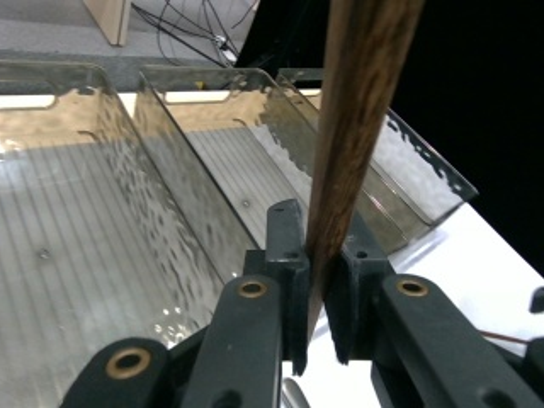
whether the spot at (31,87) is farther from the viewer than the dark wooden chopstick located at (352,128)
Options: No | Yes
Yes
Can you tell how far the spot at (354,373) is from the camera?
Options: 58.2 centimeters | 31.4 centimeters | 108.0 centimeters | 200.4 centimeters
31.4 centimeters
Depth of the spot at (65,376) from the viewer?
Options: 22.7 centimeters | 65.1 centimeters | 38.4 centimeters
22.7 centimeters
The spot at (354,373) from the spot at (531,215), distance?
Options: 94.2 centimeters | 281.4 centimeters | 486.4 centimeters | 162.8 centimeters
94.2 centimeters
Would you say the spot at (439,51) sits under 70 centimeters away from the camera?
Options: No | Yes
No
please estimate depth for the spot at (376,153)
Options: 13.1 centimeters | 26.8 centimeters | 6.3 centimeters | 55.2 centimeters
55.2 centimeters
